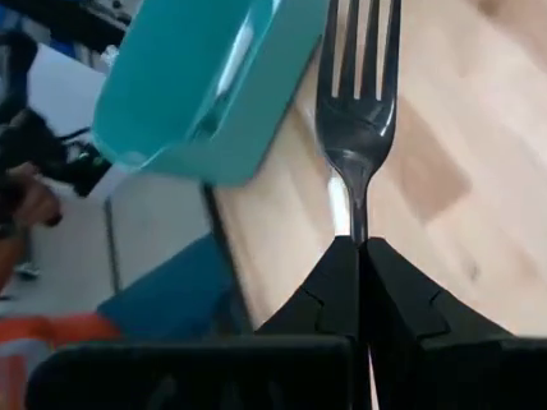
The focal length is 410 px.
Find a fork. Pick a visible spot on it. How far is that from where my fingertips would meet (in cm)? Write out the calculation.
Where the fingertips would meet: pixel (358, 254), depth: about 10.9 cm
Fork: pixel (355, 119), depth: about 12.0 cm
Forward = object depth - fingertip depth = 12.0 - 10.9 = 1.1 cm
Right of the fingertips: about 0.0 cm
Down from the fingertips: about -3.7 cm
Distance = sqrt(forward^2 + right^2 + down^2) = sqrt(1.1^2 + 0.0^2 + (-3.7)^2) = 3.9 cm
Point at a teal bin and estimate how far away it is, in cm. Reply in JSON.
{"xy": [225, 31], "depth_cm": 50.4}
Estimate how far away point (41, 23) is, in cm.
47.0
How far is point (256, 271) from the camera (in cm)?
39.6
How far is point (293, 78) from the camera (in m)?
0.42
